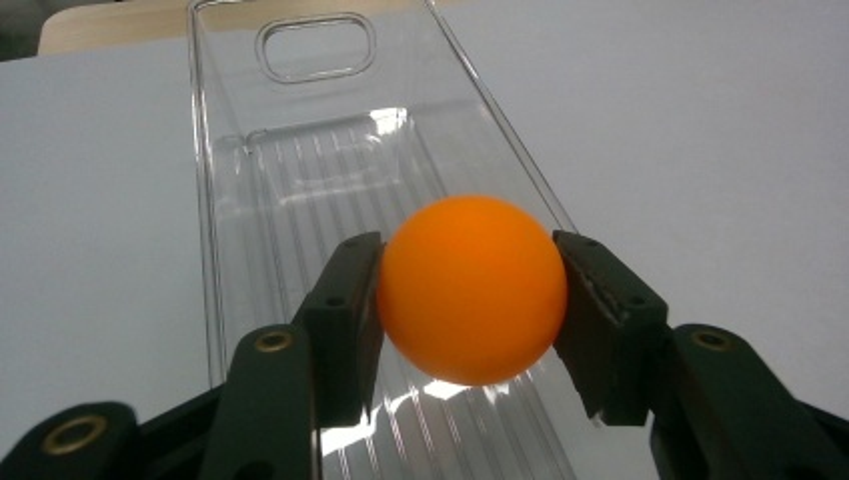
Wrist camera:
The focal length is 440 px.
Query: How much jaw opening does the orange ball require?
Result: Approx. 0.034 m.
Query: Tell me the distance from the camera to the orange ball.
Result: Approx. 0.072 m.
